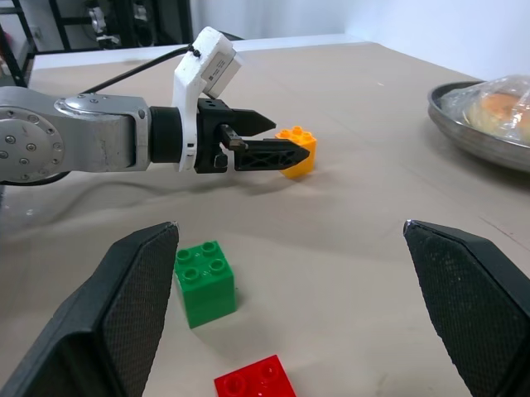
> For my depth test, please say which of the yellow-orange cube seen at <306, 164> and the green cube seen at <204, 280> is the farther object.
The yellow-orange cube lies farther out.
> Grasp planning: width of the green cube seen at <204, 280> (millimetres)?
Looks like 30 mm.
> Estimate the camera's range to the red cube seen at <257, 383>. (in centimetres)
Close to 14.0 cm.
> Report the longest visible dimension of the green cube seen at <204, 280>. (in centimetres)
I make the green cube seen at <204, 280> about 4.6 cm.
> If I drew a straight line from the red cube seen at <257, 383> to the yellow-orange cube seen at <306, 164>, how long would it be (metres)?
About 0.225 m apart.
